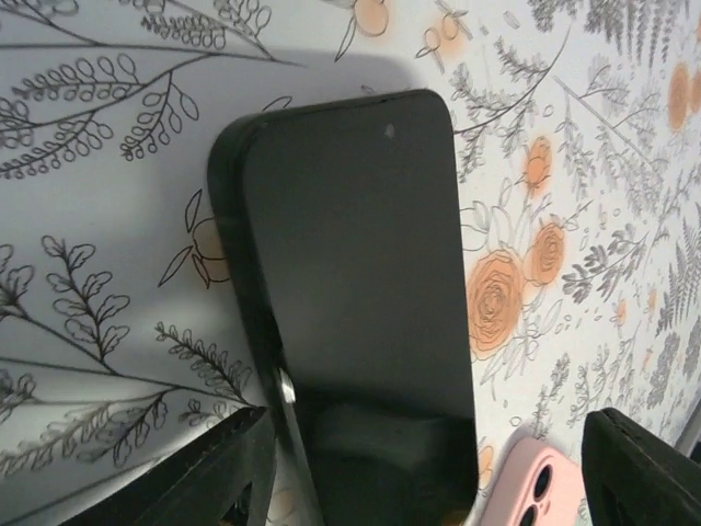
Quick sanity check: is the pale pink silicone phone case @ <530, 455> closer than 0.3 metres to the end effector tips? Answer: yes
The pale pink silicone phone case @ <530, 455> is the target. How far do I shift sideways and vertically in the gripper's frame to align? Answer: Shift 0.043 metres right and 0.087 metres down.
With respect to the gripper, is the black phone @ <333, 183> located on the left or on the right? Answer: Confirmed: left.
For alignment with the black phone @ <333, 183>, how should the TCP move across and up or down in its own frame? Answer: Move 0.021 metres left and 0.044 metres up.
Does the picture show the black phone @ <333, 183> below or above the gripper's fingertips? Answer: The black phone @ <333, 183> appears above the gripper's fingertips in the picture.
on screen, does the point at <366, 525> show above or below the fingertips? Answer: The point at <366, 525> appears below the fingertips in the photo.
